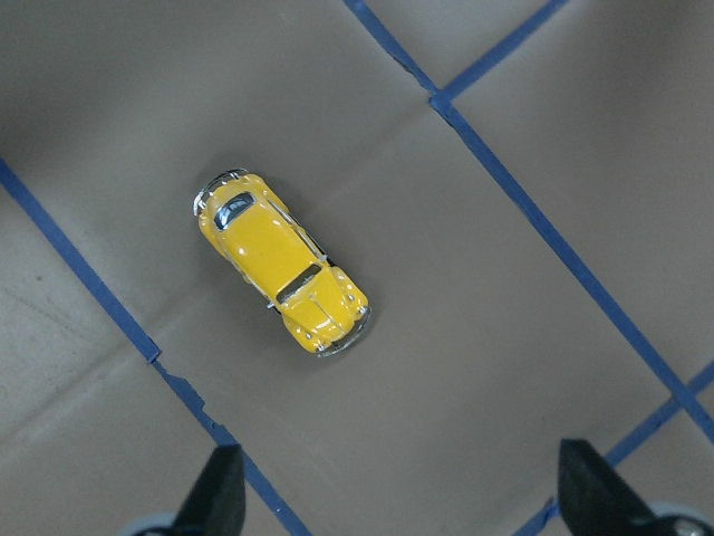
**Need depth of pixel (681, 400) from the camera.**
I'd estimate 331 mm.

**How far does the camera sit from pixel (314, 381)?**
The camera is 325 mm from pixel (314, 381).

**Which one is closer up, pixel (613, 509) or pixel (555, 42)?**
That's pixel (613, 509).

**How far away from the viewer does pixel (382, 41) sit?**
Its depth is about 335 mm.

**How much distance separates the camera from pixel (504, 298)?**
Close to 330 mm.

